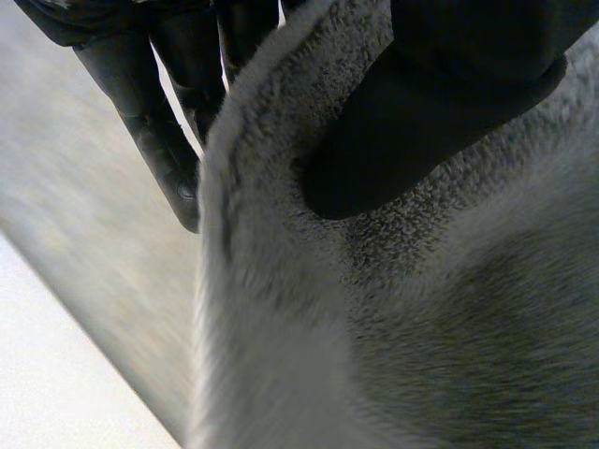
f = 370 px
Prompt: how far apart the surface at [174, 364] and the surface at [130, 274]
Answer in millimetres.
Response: 191 millimetres

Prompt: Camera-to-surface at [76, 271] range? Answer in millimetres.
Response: 722 millimetres

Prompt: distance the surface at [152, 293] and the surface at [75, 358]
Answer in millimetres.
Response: 173 millimetres

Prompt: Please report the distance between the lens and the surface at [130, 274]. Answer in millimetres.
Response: 708 millimetres

